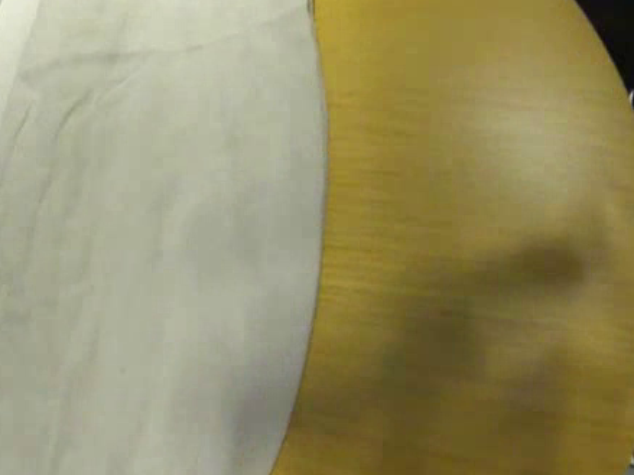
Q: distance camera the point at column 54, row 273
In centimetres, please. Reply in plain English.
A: The point at column 54, row 273 lies at roughly 18.5cm from the camera.
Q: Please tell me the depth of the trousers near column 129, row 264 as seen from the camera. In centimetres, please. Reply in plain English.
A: The trousers near column 129, row 264 is at a depth of 16.9cm.
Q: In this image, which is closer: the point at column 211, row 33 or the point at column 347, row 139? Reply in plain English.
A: Between the point at column 211, row 33 and the point at column 347, row 139, the one closer to the camera is the point at column 347, row 139.
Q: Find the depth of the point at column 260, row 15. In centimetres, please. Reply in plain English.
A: Relative to the camera, the point at column 260, row 15 sits at a depth of 17.9cm.
